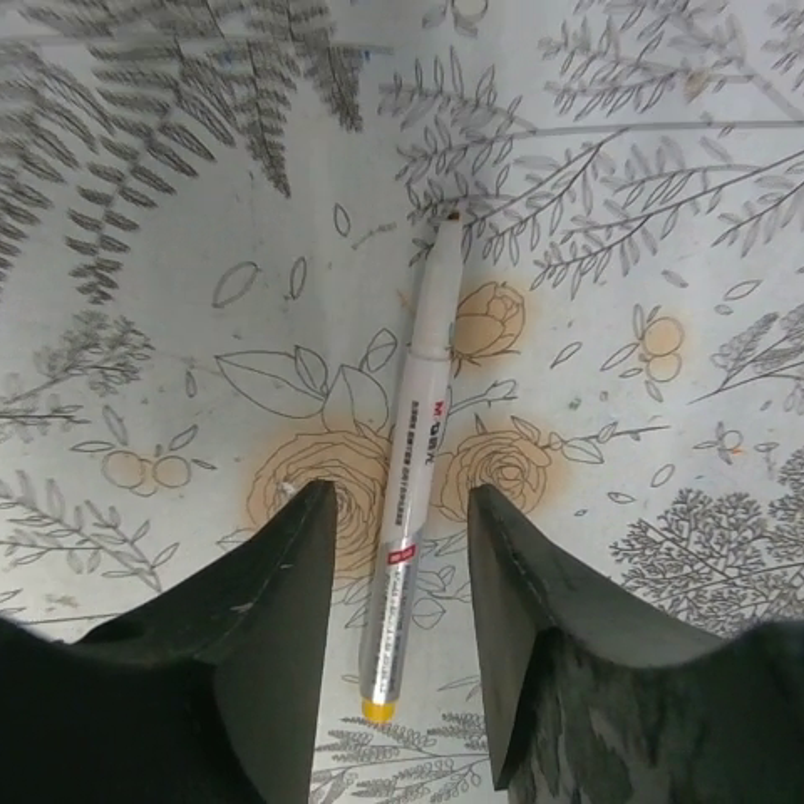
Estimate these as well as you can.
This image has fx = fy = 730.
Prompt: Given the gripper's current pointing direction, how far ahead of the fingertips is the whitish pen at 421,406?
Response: Looking down the gripper's axis, the fingertips are behind the whitish pen at 421,406 by 0.9 in.

